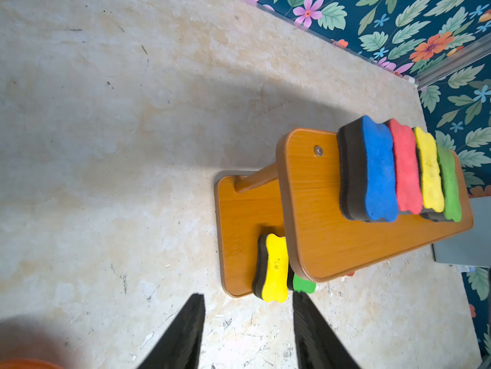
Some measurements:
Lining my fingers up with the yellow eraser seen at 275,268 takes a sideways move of 0.027 m to the right.
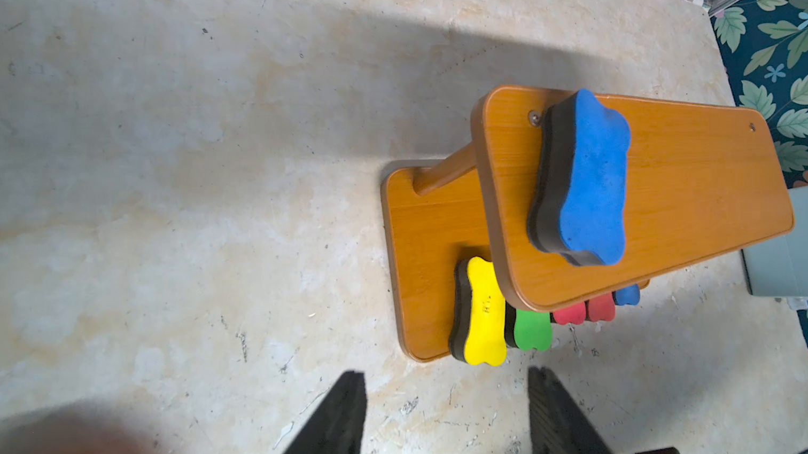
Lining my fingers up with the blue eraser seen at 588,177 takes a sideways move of 0.058 m to the right.
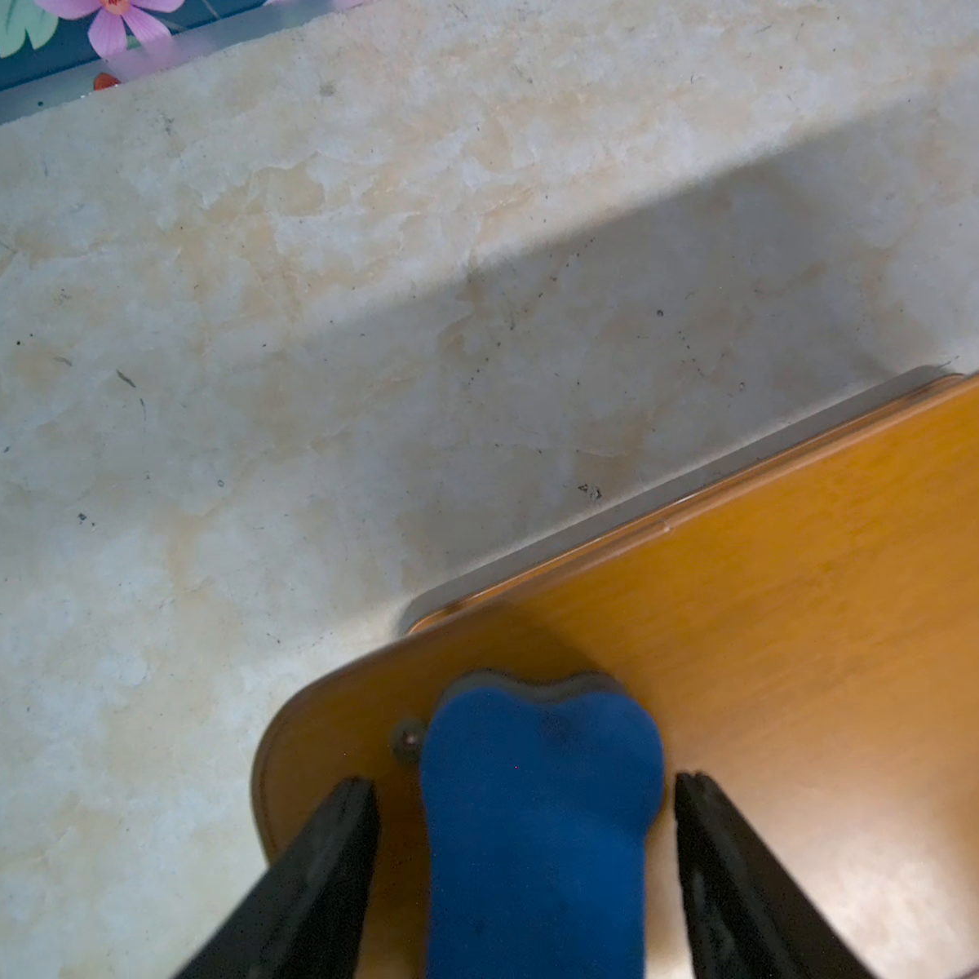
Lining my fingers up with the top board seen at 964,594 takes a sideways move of 0.086 m to the right.
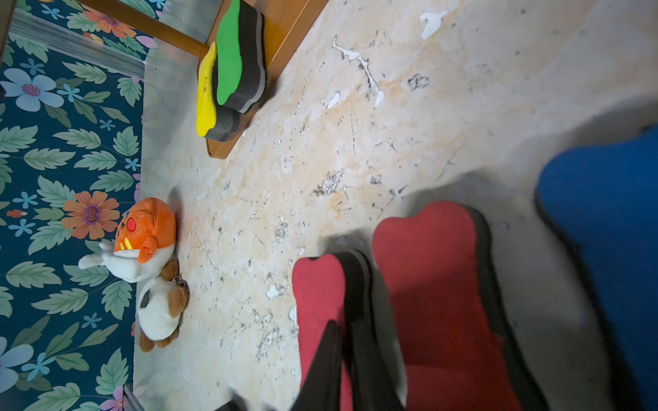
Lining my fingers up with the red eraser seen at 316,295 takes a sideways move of 0.011 m to the left.
